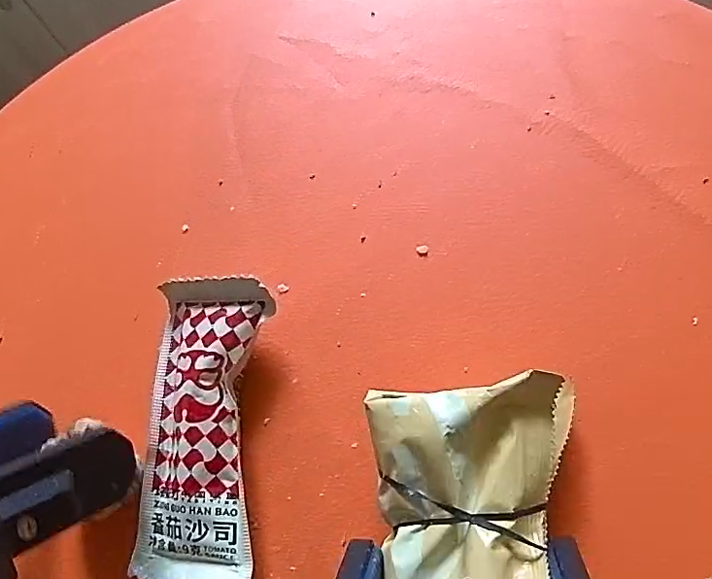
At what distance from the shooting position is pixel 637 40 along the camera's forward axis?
5.94 inches

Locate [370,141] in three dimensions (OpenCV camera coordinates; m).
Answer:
(0.003, -0.039, 0.154)

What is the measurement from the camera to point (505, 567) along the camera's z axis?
9.0 cm

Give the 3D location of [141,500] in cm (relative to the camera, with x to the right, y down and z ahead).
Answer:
(-4.9, 4.4, 12.2)

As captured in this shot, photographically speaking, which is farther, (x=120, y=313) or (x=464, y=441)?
(x=120, y=313)

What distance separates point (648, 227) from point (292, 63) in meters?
0.114

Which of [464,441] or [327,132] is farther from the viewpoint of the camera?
[327,132]

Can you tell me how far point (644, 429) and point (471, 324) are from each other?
42 mm

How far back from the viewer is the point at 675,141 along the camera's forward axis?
0.134 metres

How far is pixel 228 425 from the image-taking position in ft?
0.397

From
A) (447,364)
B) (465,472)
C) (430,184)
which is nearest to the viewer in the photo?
(465,472)

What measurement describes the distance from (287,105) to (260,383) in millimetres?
82

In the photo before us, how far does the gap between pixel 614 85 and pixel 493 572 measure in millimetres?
126

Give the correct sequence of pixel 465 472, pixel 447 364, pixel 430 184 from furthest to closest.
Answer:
pixel 430 184 > pixel 447 364 > pixel 465 472

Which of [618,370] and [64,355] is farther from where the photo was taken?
[64,355]

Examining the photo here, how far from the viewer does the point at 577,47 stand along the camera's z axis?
15.4 centimetres

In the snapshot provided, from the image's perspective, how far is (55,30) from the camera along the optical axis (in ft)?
2.486

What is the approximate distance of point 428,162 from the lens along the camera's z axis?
0.147 metres

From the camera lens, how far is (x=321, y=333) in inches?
5.27

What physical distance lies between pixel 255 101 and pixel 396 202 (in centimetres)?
6.1

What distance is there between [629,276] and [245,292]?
0.083 metres

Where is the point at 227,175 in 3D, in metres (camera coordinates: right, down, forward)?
(-0.036, -0.032, 0.162)

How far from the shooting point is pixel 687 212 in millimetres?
125
